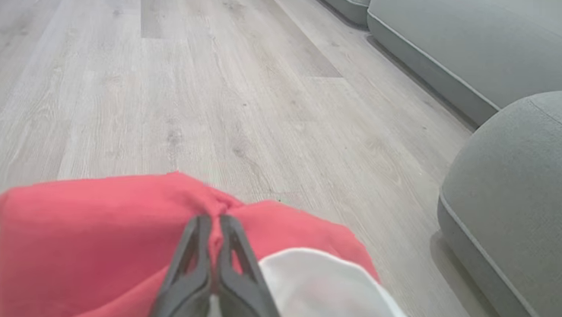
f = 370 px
How far is point (537, 182) from where the picture was taken?
(A) 586 mm
(B) 163 mm
(C) 309 mm
A
depth from camera for point (290, 129)
(A) 1098 mm
(B) 1706 mm
(C) 2652 mm
A
depth from camera for point (270, 112)
(A) 1158 mm
(B) 710 mm
(C) 435 mm
A
Looking at this photo, what's the depth of point (41, 138)?
(A) 846 mm
(B) 1344 mm
A
Who's farther from the camera here, point (393, 10) or point (410, 147)?
(A) point (410, 147)
(B) point (393, 10)
B
